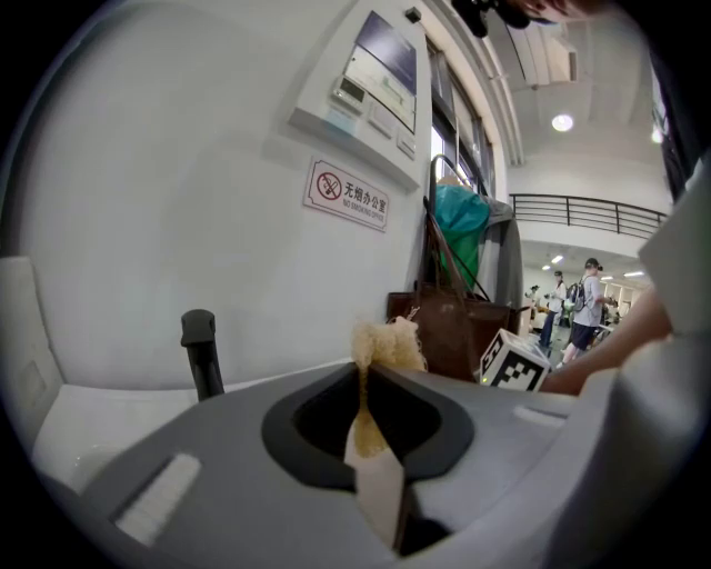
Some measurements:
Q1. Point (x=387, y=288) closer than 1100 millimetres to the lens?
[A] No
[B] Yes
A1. [B] Yes

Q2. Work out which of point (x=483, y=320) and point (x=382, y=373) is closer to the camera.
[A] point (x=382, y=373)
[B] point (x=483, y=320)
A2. [A] point (x=382, y=373)

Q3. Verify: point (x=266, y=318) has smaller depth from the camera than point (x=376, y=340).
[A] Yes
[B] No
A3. [B] No

